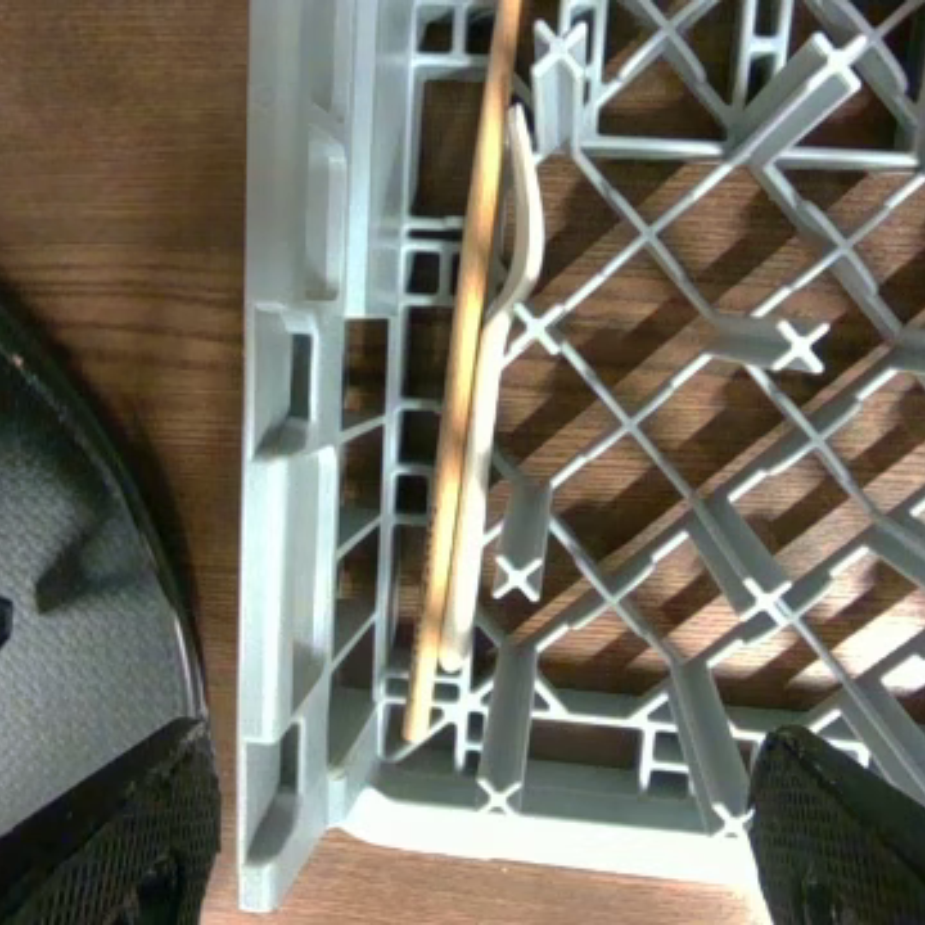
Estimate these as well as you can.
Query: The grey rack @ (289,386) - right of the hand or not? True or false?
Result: False.
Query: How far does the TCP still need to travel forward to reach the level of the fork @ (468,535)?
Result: 13.8 cm.
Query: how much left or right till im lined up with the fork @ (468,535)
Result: Left by 0.6 cm.
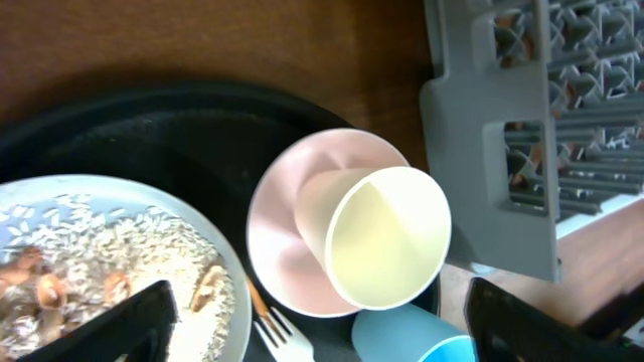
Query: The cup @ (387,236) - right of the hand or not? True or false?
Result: True.
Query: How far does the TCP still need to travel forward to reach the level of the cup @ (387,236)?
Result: 9.9 cm.
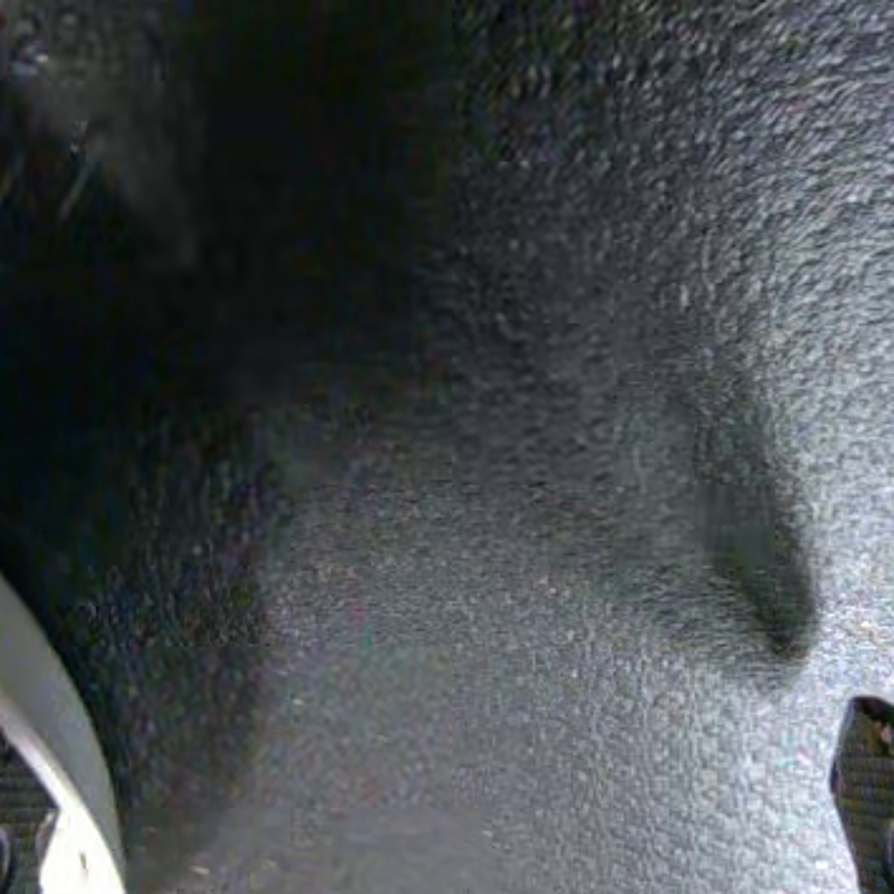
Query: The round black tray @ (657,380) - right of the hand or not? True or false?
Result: True.
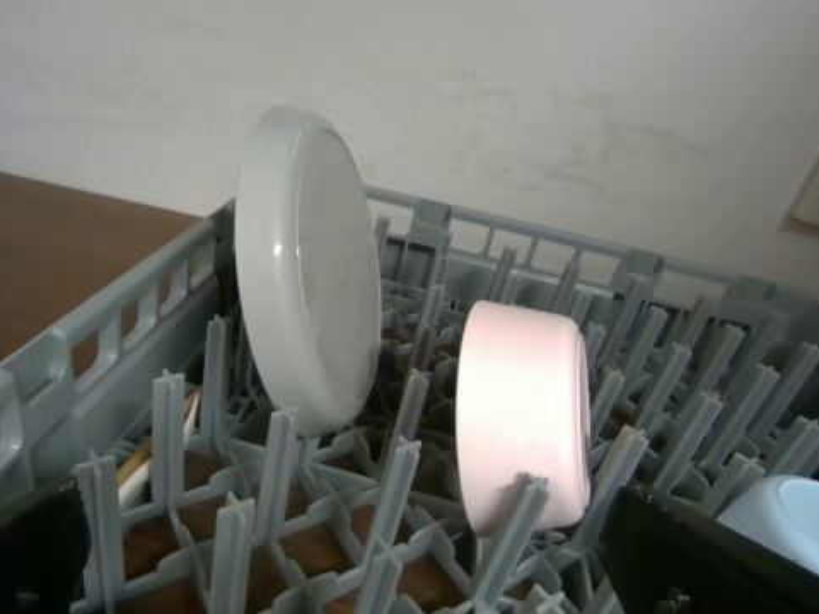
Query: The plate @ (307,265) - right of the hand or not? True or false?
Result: False.
